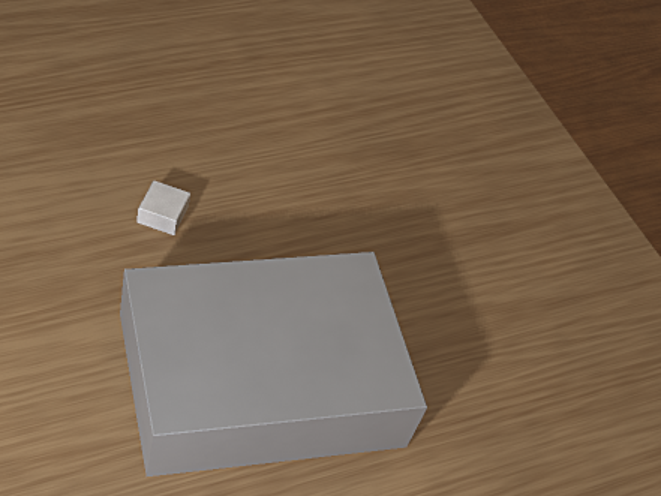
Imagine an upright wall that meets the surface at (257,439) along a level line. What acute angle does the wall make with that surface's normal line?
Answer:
90 degrees.
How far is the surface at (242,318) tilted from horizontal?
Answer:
0 degrees.
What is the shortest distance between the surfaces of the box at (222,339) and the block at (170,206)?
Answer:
0.069 m.
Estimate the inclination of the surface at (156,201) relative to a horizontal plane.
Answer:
0 degrees.
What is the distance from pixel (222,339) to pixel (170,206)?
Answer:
0.153 m.
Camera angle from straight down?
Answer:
41 degrees.
